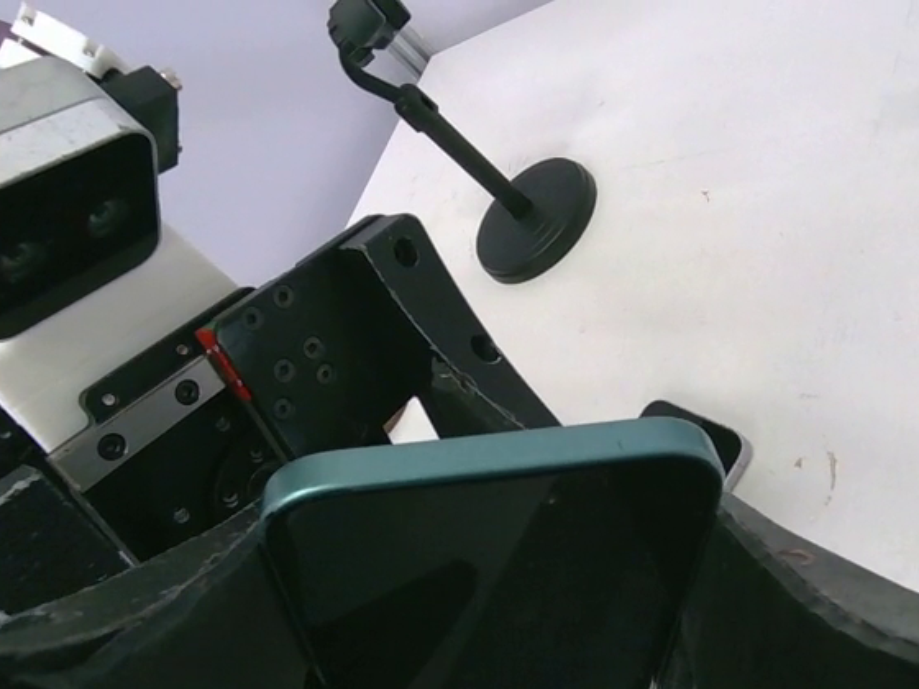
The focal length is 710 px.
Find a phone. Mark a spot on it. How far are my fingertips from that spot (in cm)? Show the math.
Where the fingertips would meet: at (507, 485), depth ≈ 14.9 cm
Phone: at (481, 556), depth ≈ 11.1 cm
Ahead = object depth − fingertip depth = 11.1 − 14.9 = -3.8 cm
Right of the fingertips ≈ -0.4 cm
Down from the fingertips ≈ 0.7 cm
Distance = √(ahead² + right² + down²) = √((-3.8)² + (-0.4)² + 0.7²) = 3.9 cm
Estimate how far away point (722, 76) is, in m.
0.513
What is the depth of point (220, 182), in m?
0.763
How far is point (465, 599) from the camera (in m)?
0.115
